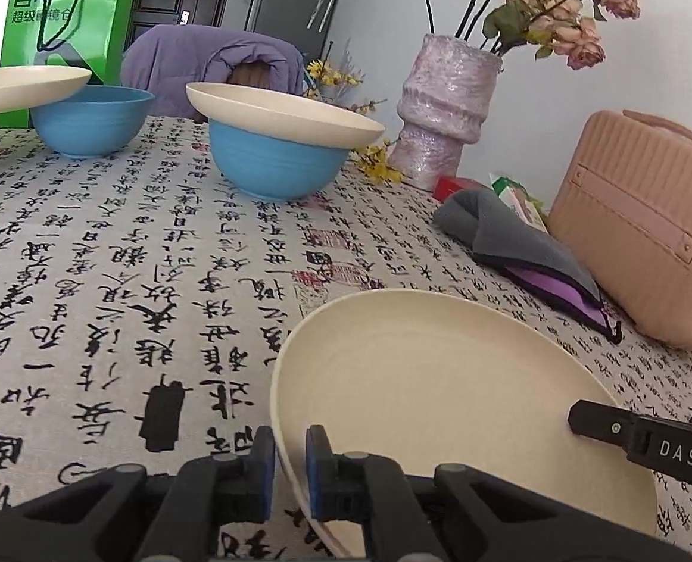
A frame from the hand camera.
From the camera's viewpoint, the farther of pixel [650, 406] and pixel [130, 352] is pixel [650, 406].
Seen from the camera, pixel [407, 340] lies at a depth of 237 mm.
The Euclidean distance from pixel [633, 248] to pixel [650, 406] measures 233 mm.
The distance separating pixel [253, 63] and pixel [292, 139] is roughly 931 mm.
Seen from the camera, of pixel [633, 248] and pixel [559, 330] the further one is pixel [633, 248].
